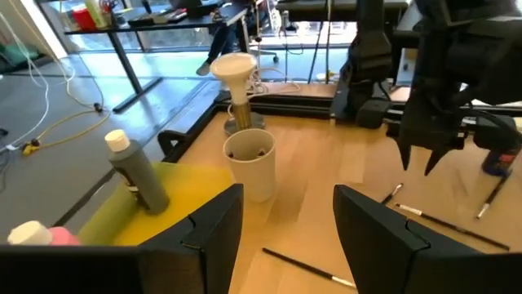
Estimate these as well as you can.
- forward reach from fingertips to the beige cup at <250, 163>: 261 millimeters
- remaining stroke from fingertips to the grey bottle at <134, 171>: 270 millimeters
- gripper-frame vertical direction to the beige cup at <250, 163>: Down
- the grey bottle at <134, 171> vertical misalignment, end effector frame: 113 millimeters down
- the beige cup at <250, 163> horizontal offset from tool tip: 30 millimeters left
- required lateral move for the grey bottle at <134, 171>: Left
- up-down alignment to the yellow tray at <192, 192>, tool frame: 188 millimeters down
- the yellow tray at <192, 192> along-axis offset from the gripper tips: 340 millimeters
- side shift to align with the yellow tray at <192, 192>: 145 millimeters left
